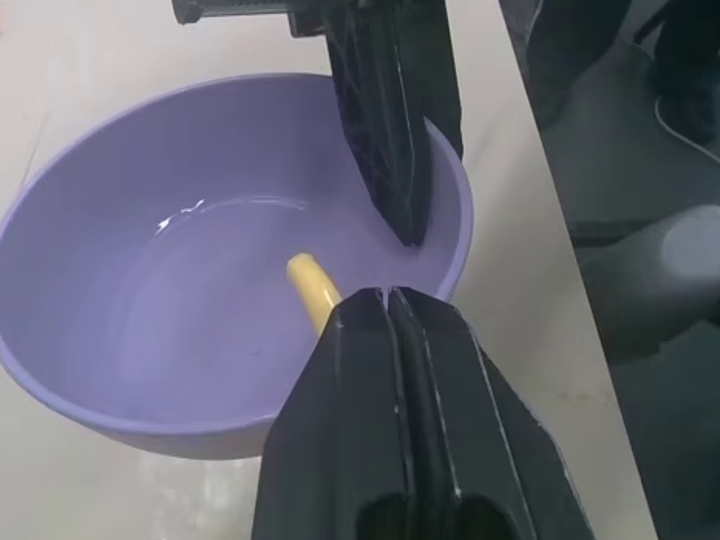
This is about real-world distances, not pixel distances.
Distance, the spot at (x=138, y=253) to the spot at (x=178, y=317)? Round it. 0.03 m
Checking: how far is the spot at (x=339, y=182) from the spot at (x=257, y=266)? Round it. 0.04 m
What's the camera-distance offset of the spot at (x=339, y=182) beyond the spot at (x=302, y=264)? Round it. 0.06 m
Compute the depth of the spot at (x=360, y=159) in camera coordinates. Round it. 0.19 m
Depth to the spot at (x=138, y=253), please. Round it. 0.20 m
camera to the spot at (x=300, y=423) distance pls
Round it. 0.06 m
